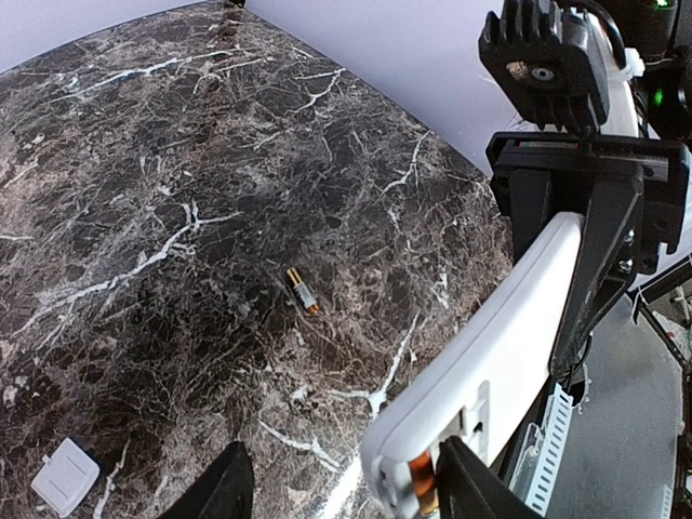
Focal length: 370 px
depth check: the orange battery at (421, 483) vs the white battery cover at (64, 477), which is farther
The white battery cover
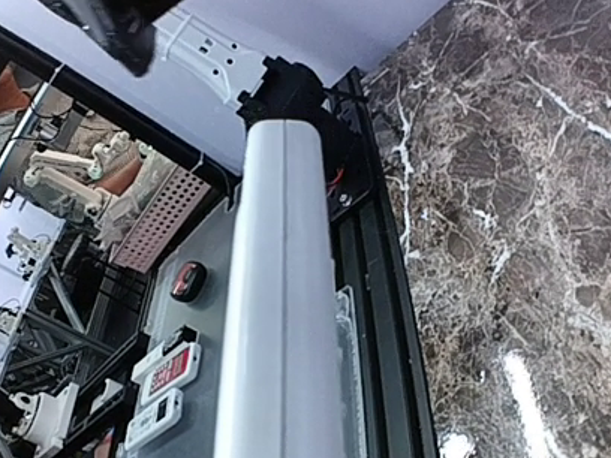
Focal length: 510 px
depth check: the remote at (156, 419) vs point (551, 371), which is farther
The remote at (156, 419)
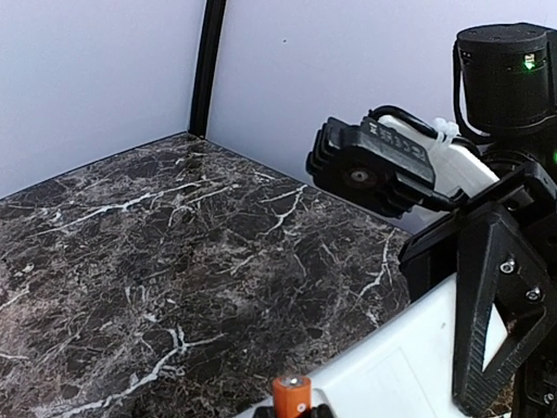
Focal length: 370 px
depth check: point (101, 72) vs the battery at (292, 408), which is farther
Point (101, 72)
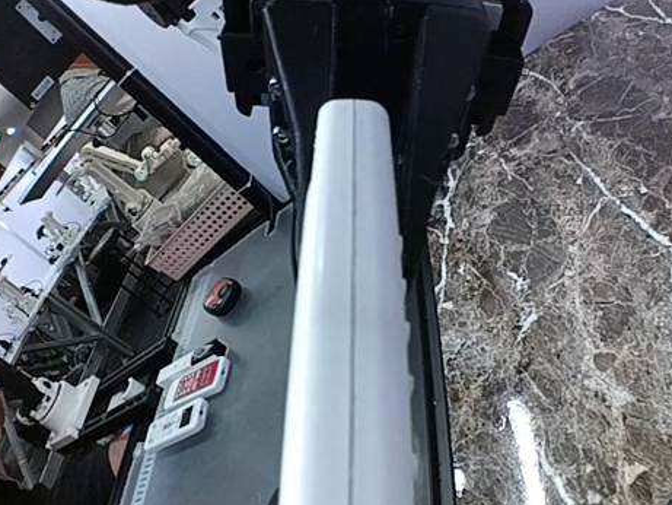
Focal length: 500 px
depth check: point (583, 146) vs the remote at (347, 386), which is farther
Point (583, 146)
